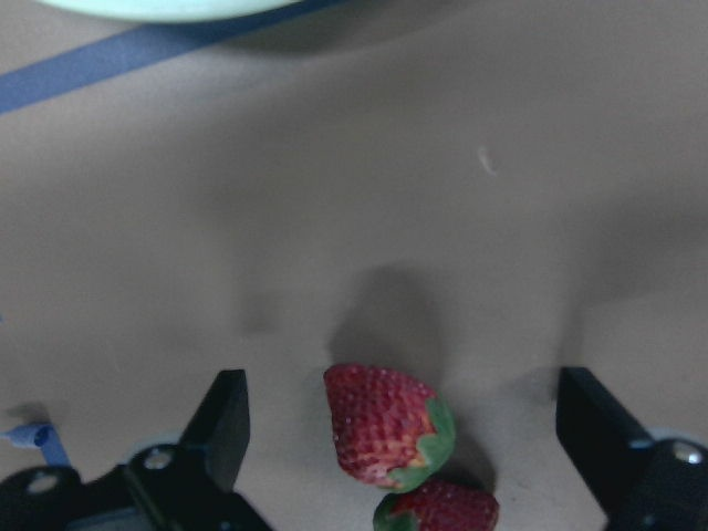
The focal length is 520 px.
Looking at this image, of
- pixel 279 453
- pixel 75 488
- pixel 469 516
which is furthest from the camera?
pixel 279 453

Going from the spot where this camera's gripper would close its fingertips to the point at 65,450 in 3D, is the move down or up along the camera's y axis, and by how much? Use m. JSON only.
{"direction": "down", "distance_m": 0.027}

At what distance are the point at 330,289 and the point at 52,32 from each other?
103 mm

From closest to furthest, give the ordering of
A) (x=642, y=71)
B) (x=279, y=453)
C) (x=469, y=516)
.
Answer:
1. (x=642, y=71)
2. (x=469, y=516)
3. (x=279, y=453)

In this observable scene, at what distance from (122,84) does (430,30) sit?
0.274ft

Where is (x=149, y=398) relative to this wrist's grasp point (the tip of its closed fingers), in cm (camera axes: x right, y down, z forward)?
(-8.1, 0.5, 0.9)

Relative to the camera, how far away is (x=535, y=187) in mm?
131

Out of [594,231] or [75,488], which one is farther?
[594,231]

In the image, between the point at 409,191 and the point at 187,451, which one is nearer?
the point at 187,451

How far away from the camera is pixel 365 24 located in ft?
0.415

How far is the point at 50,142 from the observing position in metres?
0.148

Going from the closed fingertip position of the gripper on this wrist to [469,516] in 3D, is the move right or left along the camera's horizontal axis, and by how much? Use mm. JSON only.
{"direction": "right", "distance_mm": 18}

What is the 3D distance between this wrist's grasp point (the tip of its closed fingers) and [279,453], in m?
0.045

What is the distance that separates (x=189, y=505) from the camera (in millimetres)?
81

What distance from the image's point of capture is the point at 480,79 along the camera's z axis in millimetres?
126

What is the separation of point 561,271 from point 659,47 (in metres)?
0.057

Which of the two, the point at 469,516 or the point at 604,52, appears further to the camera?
the point at 469,516

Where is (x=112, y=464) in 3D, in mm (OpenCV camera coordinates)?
(-87, 69, 178)

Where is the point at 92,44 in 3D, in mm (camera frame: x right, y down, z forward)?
(-72, -59, 138)

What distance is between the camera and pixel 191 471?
0.098m

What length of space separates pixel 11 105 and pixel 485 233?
0.454ft

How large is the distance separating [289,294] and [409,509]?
0.068m

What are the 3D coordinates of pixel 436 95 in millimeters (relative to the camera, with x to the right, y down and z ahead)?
(18, -42, 129)

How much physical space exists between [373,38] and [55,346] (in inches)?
5.45

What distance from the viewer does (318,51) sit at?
13.0cm

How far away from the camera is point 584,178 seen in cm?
12.9

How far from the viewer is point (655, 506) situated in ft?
0.256
